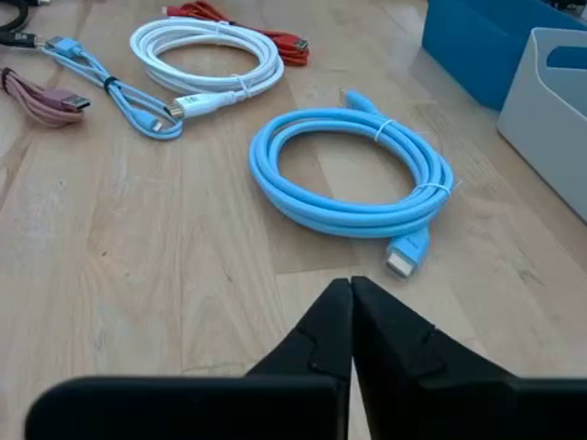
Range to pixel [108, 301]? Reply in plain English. Around 19.0 centimeters.
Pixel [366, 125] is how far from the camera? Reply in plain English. Pixel [366, 125] sits about 30.6 centimeters away.
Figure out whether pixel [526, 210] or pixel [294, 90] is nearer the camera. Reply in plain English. Pixel [526, 210], by the look of it.
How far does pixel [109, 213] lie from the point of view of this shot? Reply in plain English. It's 23.1 centimeters away.
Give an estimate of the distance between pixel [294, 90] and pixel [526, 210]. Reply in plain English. ~21.5 centimeters
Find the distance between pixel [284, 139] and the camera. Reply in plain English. Looks like 28.1 centimeters.
